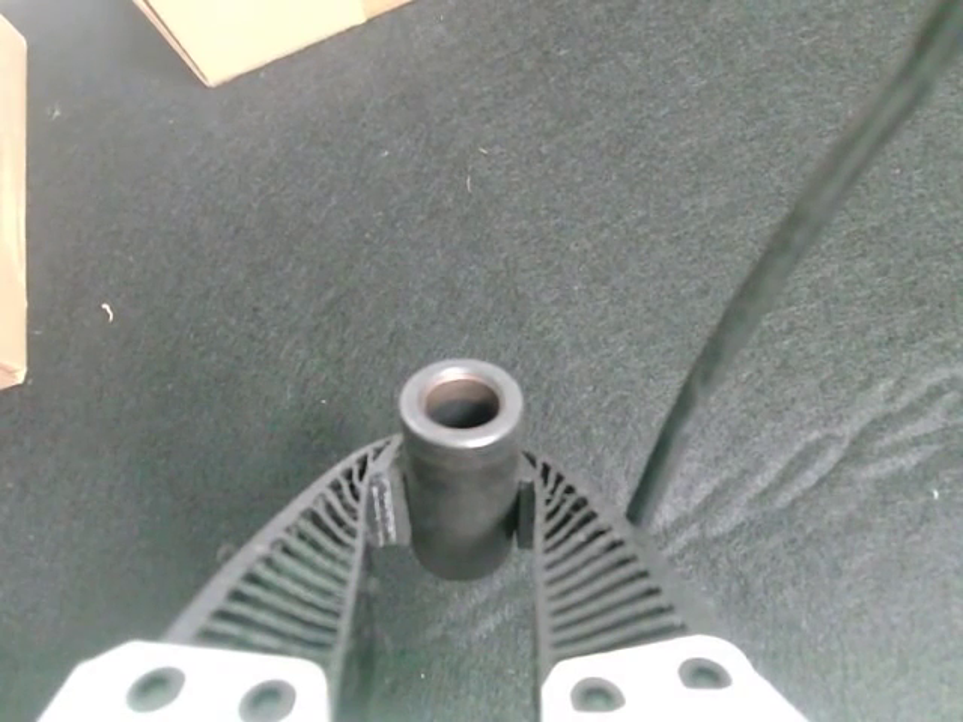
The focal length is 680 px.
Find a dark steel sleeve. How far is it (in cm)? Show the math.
Pixel: (459, 406)
Edges: (405, 469), (518, 469)
Apparent size = 518 − 405 = 113 px
Physical size ≈ 1.8 cm
Depth = focal length × physical size / apparent size = 680 × 1.8 / 113 = 10.8 cm
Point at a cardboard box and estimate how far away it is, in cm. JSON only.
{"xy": [226, 38], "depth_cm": 21.8}
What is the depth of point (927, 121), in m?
0.18
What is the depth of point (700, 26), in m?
0.21
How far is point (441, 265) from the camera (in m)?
0.20
